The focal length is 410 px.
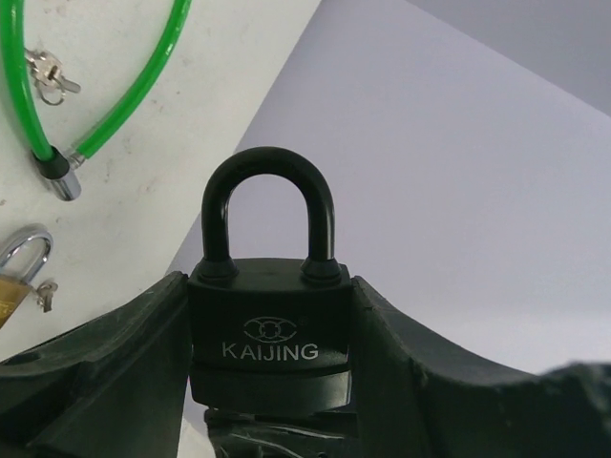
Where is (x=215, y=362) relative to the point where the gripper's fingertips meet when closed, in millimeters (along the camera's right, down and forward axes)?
(-16, 24, -18)

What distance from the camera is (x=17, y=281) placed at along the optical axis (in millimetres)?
352

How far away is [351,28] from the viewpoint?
80.2 cm

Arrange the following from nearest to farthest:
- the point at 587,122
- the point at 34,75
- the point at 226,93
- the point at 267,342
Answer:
the point at 267,342
the point at 34,75
the point at 226,93
the point at 587,122

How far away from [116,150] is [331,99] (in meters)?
0.503

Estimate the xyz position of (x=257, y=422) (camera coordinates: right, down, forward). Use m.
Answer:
(-0.028, 0.112, 0.237)

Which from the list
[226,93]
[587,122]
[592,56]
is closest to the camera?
[226,93]

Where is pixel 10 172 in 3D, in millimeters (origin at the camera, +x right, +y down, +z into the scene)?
(-214, -41, 287)

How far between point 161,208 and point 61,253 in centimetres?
19.5

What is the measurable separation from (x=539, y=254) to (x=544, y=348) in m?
0.184

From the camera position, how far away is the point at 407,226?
0.814m

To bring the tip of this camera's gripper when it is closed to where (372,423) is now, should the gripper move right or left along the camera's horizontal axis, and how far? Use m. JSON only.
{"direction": "right", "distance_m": 0.029}

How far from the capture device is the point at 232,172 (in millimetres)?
122

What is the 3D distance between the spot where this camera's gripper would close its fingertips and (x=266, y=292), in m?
0.028

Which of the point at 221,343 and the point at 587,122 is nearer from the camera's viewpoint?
the point at 221,343

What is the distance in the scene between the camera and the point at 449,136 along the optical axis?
2.635 feet

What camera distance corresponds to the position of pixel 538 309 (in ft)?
2.660

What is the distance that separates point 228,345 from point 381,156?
725 millimetres

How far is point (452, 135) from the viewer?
31.61 inches

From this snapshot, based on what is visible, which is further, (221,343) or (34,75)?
(34,75)

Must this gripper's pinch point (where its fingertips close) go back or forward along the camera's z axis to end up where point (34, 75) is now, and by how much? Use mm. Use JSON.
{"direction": "forward", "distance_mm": 110}

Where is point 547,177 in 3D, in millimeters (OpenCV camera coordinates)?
(455, -96, 798)

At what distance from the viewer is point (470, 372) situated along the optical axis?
6.6 centimetres

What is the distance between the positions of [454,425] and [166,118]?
0.467m

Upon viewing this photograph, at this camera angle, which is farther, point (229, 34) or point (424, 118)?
point (424, 118)

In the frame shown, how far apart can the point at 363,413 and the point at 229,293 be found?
5.0cm

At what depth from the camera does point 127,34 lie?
0.325m
